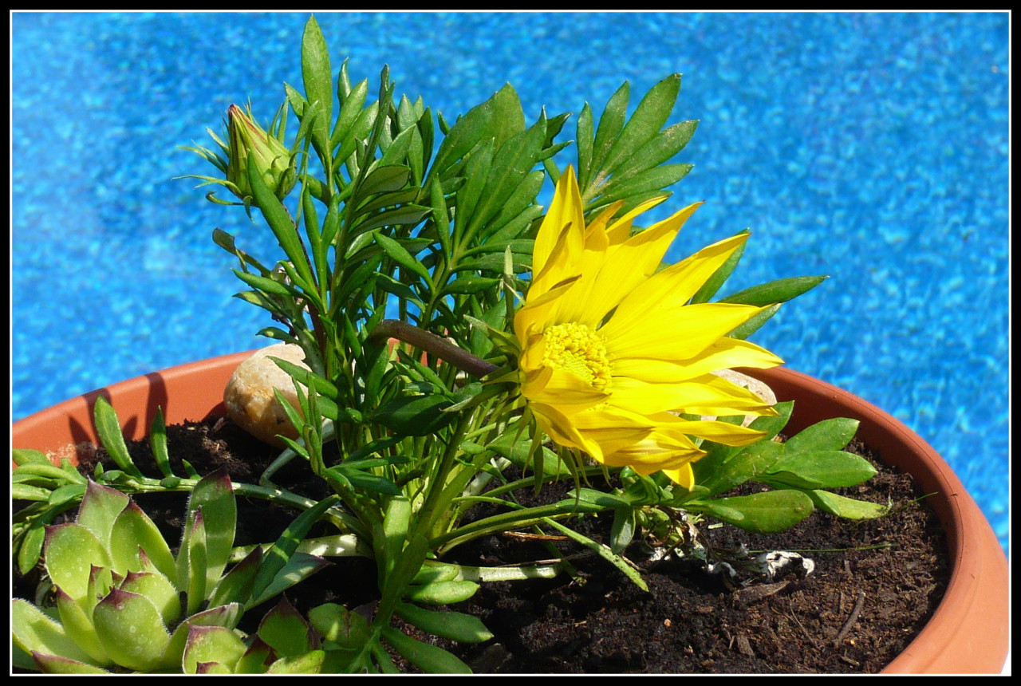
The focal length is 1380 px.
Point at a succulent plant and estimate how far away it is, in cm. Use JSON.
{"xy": [152, 588], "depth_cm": 33.0}
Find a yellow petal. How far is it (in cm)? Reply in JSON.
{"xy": [699, 362], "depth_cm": 30.4}
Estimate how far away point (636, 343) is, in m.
0.311
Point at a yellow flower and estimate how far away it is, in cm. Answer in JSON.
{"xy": [631, 342], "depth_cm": 31.2}
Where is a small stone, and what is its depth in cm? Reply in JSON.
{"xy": [261, 393], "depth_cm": 43.7}
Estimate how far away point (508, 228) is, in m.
0.344
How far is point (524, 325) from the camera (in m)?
0.278
